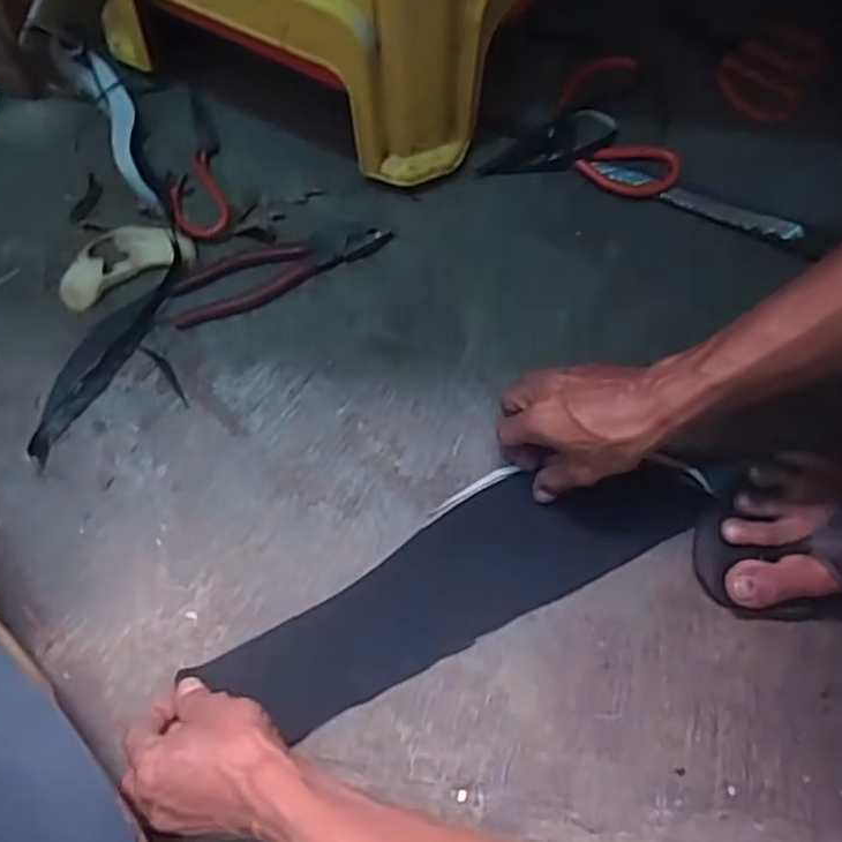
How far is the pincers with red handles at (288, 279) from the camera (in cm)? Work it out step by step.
Edges: (178, 293), (392, 230)
Real size ≈ 19.3 cm
Apparent size = √((392 - 178)² + (293 - 230)²) = 223 px
Focal length ≈ 730 px
Distance from the camera = focal length × real size / apparent size = 730 × 19.3 / 223 = 63.2 cm
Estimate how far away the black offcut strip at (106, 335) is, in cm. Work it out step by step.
Edges: (182, 248), (27, 453)
Real size ≈ 21.2 cm
Apparent size = √((182 - 27)² + (453 - 248)²) = 257 px
Distance from the camera = focal length × real size / apparent size = 730 × 21.2 / 257 = 60.2 cm
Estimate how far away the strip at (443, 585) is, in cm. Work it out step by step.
Edges: (236, 695), (667, 465)
Real size ≈ 37.1 cm
Apparent size = √((667 - 236)² + (695 - 465)²) = 489 px
Distance from the camera = focal length × real size / apparent size = 730 × 37.1 / 489 = 55.4 cm
